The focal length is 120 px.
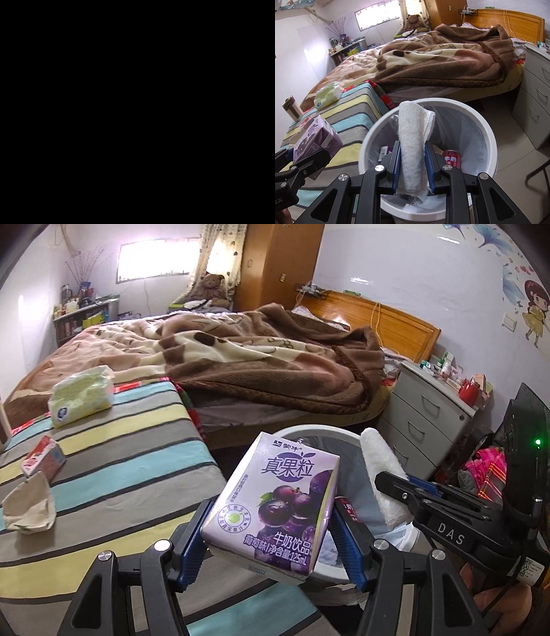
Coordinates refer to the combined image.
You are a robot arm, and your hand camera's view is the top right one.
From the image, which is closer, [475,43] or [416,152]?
[416,152]

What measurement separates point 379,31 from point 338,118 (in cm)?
259.2

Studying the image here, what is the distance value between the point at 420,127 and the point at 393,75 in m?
0.444

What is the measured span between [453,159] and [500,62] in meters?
0.554

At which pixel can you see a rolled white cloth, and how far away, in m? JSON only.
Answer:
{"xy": [412, 142], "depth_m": 0.107}

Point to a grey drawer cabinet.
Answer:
(541, 102)

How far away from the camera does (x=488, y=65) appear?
493 mm

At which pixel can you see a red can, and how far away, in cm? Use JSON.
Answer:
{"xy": [452, 157], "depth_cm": 24.1}

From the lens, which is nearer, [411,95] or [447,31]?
[411,95]

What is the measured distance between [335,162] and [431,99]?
10.16 inches

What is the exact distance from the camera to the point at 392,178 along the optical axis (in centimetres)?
6.9

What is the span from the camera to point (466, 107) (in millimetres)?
225

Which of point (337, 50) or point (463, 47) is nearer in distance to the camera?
point (463, 47)

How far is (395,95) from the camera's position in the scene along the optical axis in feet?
1.762

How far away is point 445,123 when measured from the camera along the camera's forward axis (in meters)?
0.279

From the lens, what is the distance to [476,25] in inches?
46.43

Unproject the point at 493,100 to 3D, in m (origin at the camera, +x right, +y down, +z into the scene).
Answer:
(0.717, -0.103, 0.889)

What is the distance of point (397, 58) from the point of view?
26.54 inches

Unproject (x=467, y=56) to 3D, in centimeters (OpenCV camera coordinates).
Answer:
(30.5, -30.4, 56.4)

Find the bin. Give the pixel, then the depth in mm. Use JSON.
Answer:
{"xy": [490, 142], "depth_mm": 157}

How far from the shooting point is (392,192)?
0.202 ft
